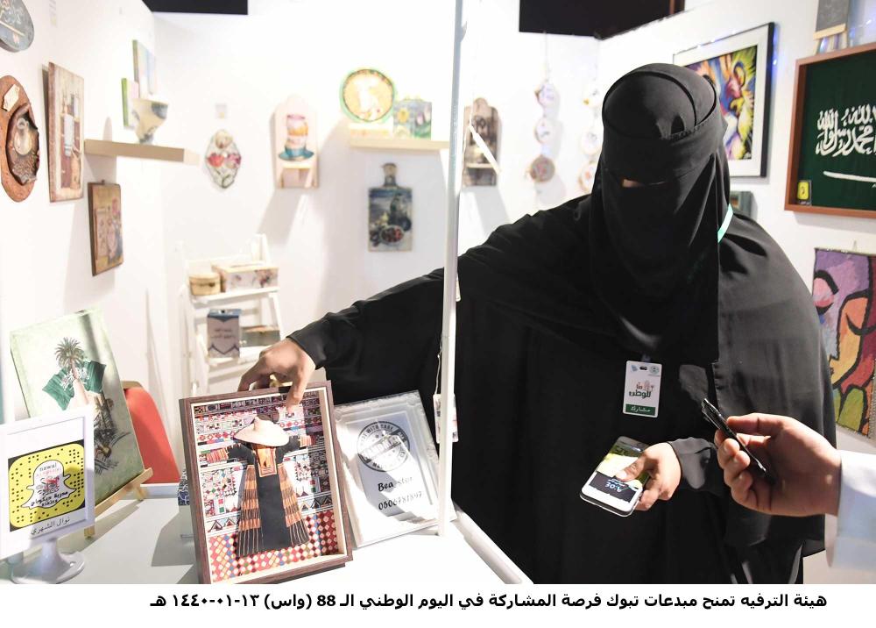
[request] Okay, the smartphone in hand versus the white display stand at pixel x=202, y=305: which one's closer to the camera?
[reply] The smartphone in hand
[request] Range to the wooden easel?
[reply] 1.86 m
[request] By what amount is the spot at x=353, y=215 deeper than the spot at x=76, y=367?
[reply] 1.79 m
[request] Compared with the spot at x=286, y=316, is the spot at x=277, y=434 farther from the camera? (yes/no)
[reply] No
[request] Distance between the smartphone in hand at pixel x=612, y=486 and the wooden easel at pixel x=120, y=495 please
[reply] 1.07 m
